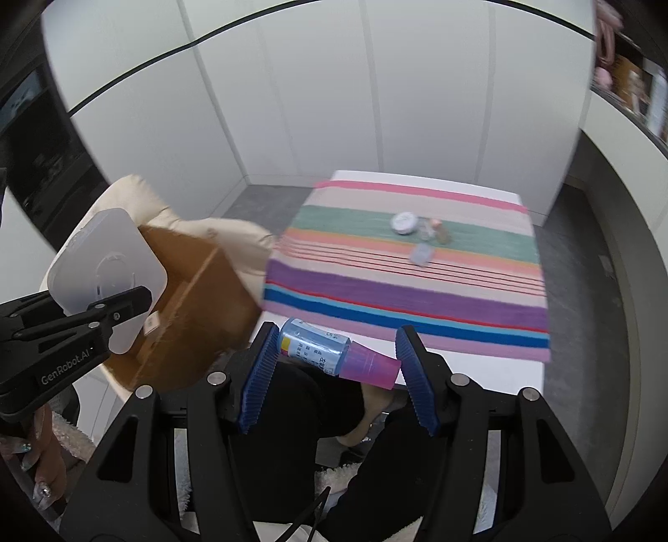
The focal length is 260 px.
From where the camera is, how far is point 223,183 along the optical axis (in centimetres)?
140.7

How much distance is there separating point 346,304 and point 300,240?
0.20 m

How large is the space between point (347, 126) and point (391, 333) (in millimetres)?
995

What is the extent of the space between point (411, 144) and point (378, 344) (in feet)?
3.10

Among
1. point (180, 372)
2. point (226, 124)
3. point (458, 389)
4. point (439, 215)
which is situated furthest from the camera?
point (226, 124)

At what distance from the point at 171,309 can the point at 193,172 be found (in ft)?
3.02

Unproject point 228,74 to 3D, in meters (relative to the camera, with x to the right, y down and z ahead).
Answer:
(-0.548, -0.972, 0.969)

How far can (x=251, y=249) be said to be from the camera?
1.826 feet

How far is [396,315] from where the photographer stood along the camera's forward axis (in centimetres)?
44.3

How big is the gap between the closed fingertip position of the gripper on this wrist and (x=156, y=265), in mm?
142

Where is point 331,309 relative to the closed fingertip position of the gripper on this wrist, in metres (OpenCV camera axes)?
(-0.008, 0.048, 0.342)

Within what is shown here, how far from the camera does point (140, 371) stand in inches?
9.71

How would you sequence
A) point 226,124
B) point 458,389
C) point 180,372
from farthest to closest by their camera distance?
point 226,124 → point 180,372 → point 458,389

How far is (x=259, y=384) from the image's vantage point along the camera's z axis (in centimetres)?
8.2

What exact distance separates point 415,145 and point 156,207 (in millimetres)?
1039

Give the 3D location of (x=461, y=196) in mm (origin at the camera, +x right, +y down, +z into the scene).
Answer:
(332, -177, 602)

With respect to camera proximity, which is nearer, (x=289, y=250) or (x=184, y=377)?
(x=184, y=377)

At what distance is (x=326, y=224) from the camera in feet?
2.00

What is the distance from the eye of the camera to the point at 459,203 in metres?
0.59

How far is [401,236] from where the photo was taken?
0.55m

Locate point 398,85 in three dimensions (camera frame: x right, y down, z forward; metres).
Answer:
(0.255, -0.712, 0.823)

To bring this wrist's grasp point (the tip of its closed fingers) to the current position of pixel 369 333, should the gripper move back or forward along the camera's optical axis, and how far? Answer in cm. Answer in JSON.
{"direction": "forward", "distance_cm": 30.3}

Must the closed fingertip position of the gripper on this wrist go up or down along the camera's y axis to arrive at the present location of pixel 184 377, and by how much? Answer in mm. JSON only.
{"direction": "down", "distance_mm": 143}

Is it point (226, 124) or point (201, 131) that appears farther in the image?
point (226, 124)

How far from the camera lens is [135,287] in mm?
136

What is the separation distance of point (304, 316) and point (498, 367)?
0.37m

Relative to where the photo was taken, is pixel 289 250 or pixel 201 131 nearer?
pixel 289 250
